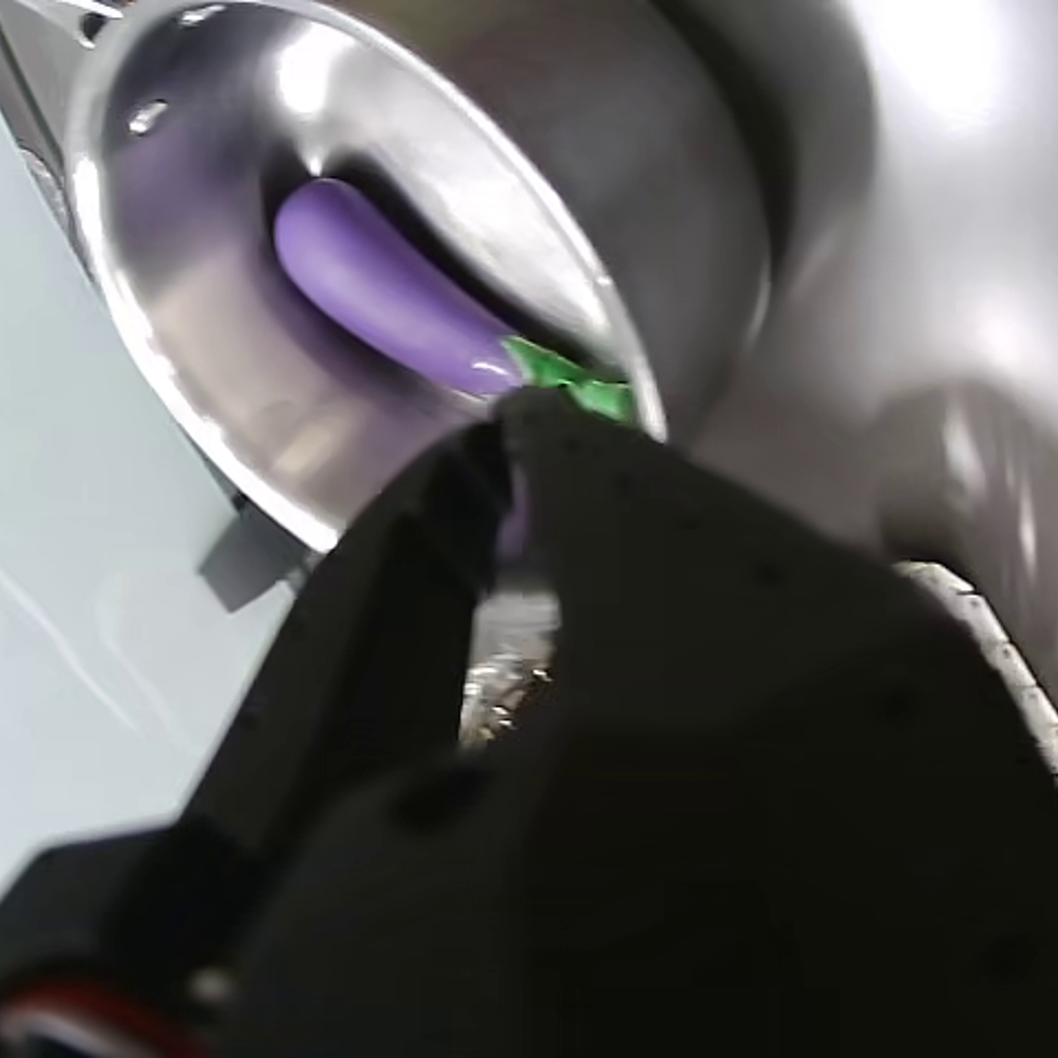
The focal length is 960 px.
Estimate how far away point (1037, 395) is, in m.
0.249
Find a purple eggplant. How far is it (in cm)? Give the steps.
Pixel: (355, 265)
Edge pixels: (362, 338), (430, 263)
Size in the image = √((430 - 362)² + (338 - 263)²) = 101 px
Actual size ≈ 3.6 cm
Depth = focal length · actual size / size in the image = 960 · 3.6 / 101 = 34.2 cm
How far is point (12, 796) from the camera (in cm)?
46.4
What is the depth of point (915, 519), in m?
0.307
